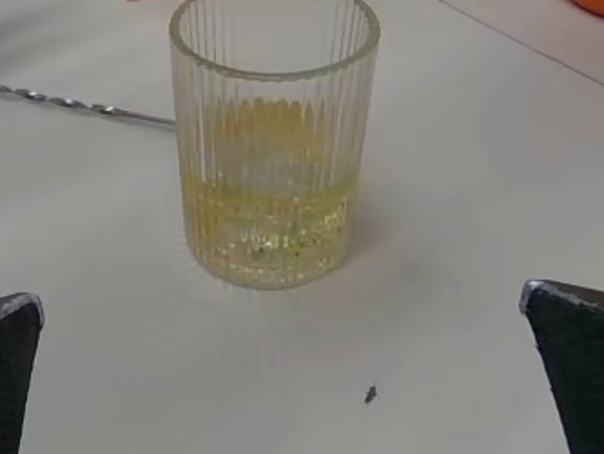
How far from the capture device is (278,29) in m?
0.276

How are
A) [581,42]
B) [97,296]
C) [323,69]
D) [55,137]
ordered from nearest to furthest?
[323,69] < [97,296] < [55,137] < [581,42]

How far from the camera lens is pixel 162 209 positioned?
0.301 m

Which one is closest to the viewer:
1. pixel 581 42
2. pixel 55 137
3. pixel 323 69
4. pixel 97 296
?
pixel 323 69

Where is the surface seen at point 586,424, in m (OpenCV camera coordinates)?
(0.035, 0.025, 0.092)

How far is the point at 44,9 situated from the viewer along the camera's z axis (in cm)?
42.2

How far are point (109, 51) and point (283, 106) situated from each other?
0.200 meters

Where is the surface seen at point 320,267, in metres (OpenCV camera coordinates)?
(0.006, 0.016, 0.281)

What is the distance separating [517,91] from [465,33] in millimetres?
62

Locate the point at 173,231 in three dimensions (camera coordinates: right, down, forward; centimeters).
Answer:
(-5.4, 0.2, 29.2)

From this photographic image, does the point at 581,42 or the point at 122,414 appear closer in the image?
the point at 122,414

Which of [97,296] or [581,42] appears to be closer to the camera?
[97,296]

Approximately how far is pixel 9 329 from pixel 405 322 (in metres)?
0.195

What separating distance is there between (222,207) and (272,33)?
0.071m

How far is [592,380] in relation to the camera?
0.298ft

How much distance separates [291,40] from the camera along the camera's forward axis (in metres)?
0.279

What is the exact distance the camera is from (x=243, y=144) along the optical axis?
0.241 m

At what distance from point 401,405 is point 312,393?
0.029 m

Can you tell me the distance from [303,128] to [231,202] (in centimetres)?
4.1

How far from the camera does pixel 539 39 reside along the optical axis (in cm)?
43.0

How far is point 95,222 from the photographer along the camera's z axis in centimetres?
29.2

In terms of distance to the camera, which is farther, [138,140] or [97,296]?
[138,140]

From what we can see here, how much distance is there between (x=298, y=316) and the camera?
0.868 feet
